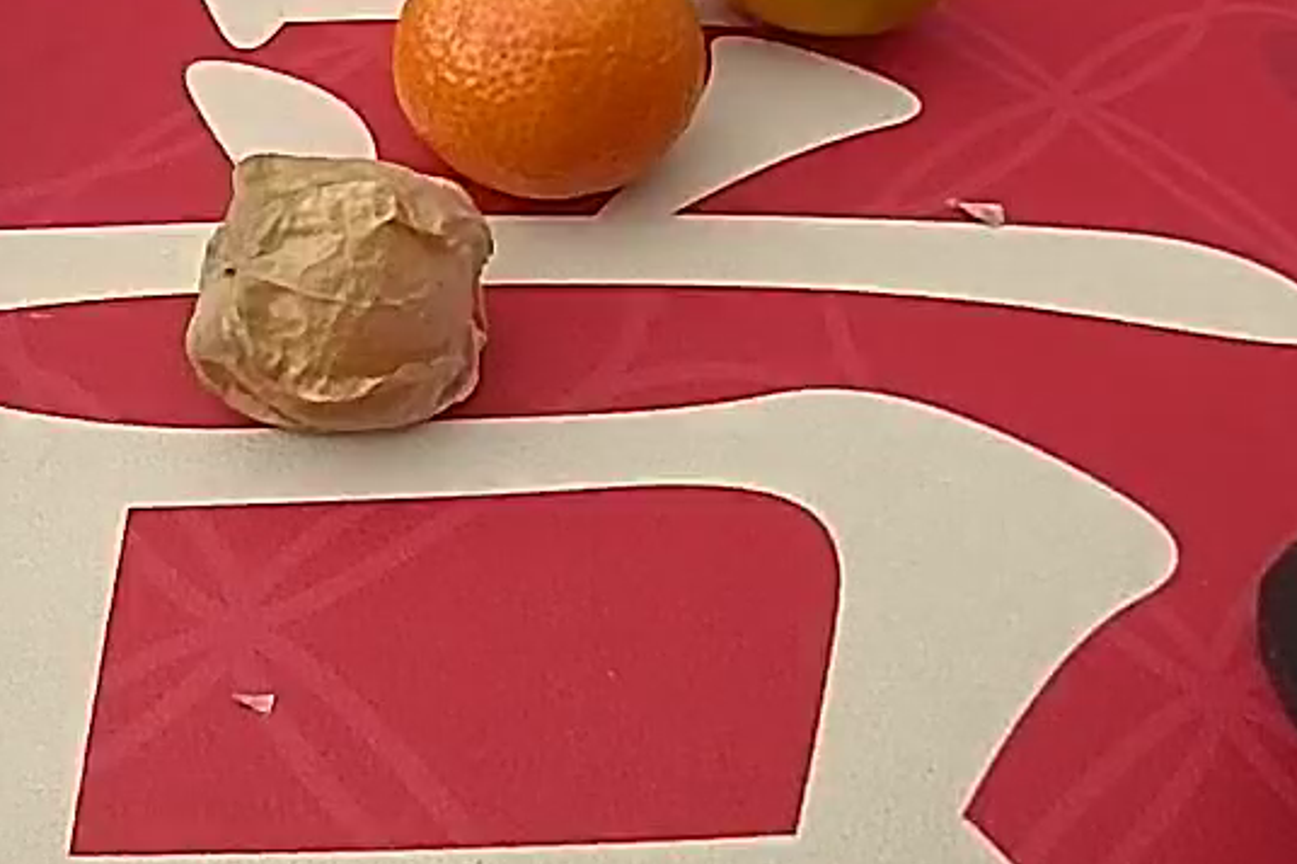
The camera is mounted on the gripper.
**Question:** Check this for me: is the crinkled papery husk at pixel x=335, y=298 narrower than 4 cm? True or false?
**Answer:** True.

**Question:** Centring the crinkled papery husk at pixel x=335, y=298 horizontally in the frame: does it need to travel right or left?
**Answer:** Right.

